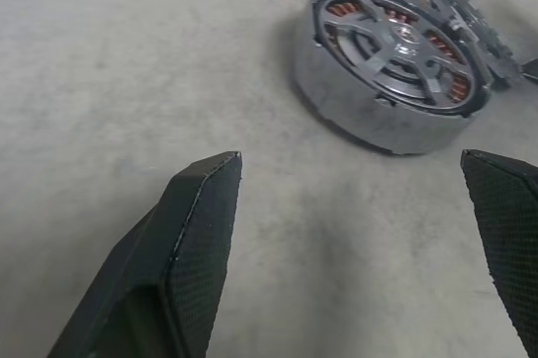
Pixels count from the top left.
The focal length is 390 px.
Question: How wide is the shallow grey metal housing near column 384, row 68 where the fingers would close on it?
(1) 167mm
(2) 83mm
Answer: (2)

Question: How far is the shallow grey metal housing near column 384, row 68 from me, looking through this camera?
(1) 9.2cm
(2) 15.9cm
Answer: (2)

